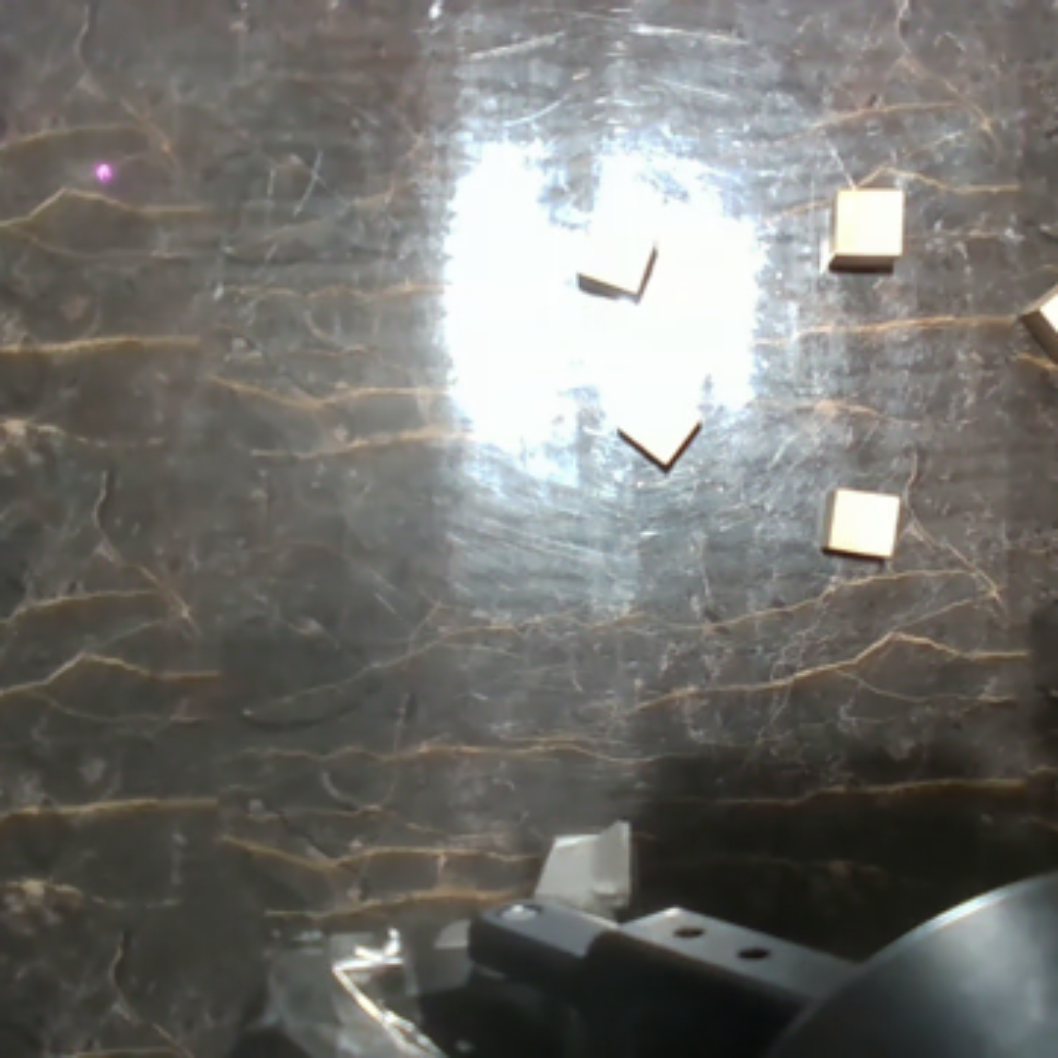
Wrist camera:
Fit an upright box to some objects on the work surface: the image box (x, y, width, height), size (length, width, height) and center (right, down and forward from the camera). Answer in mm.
small wooden cube: [829, 188, 73, 82]; [21, 19, 20]; [103, -91, 405] mm

